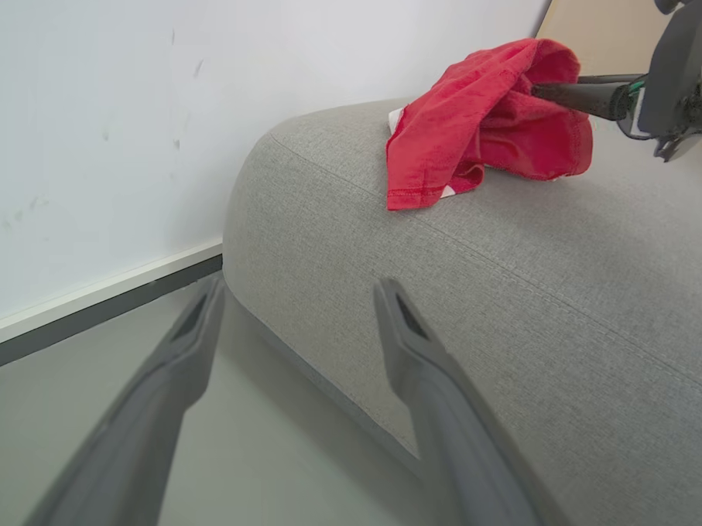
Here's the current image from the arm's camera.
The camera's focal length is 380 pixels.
Q1. Compute the depth of point (x=456, y=425) in camera coordinates. Answer in cm.
A1. 7.3 centimetres

Q2. Compute the depth of point (x=547, y=459) in camera coordinates. Answer in cm.
A2. 30.4 centimetres

Q3. Compute the depth of point (x=572, y=9) in camera coordinates. Answer in cm.
A3. 110.4 centimetres

